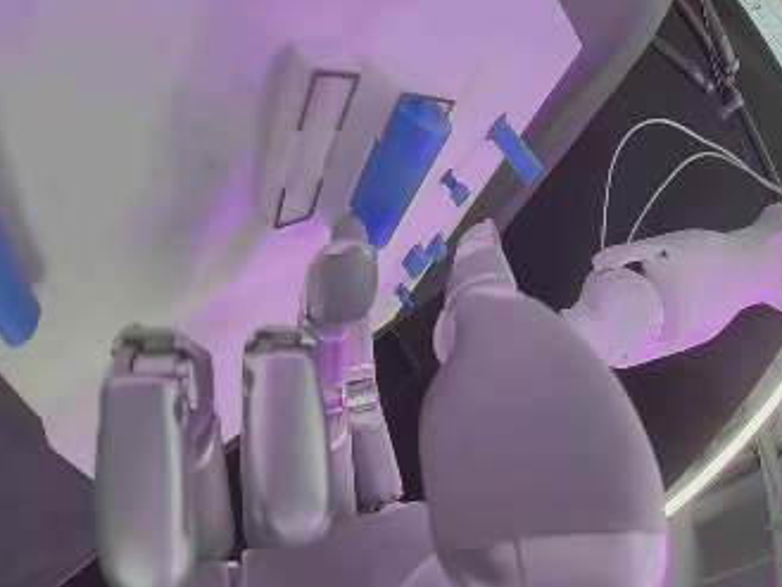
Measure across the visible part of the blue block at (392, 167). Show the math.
True size ≈ 2.1 cm
Endpoints: (371, 155), (418, 182)
Apparent size = √((418 − 371)² + (182 − 155)²) = 54 px
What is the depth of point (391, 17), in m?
0.095
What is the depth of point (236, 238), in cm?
12.1
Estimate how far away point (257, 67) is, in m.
0.076
